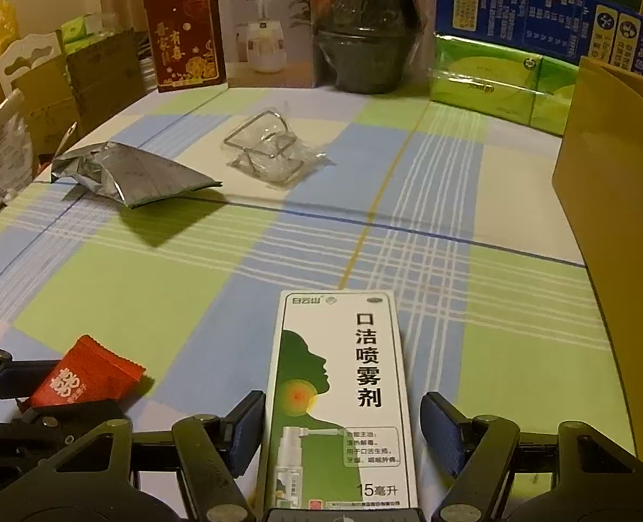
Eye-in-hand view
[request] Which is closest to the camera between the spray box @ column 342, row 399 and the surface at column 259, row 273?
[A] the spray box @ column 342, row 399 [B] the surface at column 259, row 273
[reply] A
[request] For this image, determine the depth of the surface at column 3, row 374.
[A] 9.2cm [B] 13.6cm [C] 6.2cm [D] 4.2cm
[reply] B
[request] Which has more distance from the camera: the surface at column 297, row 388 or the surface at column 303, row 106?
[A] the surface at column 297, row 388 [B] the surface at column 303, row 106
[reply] B
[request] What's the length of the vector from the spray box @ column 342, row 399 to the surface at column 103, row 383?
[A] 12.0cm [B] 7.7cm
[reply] A
